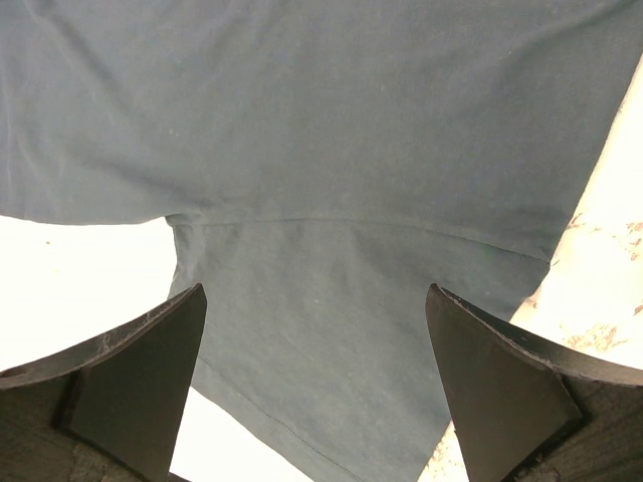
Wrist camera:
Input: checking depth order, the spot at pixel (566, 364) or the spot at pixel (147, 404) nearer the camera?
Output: the spot at pixel (566, 364)
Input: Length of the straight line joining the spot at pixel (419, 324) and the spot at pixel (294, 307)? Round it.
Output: roughly 8 centimetres
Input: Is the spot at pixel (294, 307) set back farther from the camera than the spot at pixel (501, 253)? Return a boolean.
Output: true
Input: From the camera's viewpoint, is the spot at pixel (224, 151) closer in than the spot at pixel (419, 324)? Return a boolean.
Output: false
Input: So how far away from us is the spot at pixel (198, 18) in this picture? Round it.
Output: roughly 26 centimetres
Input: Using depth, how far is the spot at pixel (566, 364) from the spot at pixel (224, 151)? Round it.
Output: roughly 23 centimetres
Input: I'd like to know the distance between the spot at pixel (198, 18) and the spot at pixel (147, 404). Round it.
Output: roughly 25 centimetres
